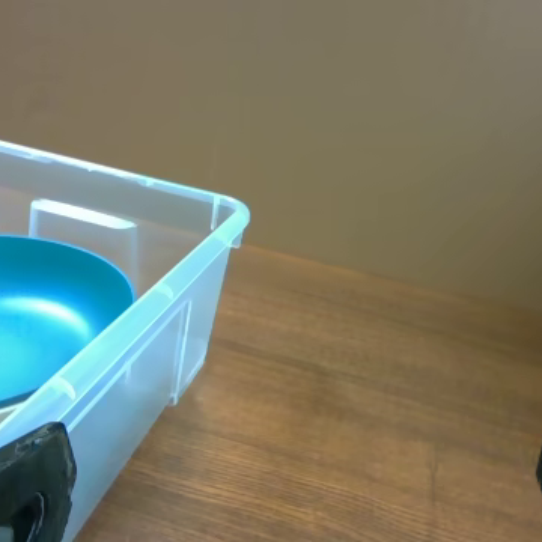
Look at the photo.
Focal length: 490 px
How far must you still advance to be level with the blue bowl seen at (0, 298) (centimeters)? Leave out the unit. 25.4
Give the lateral move that would center the gripper on the blue bowl seen at (0, 298). [centimeters] Leave out the unit. Positive means right. -24.5
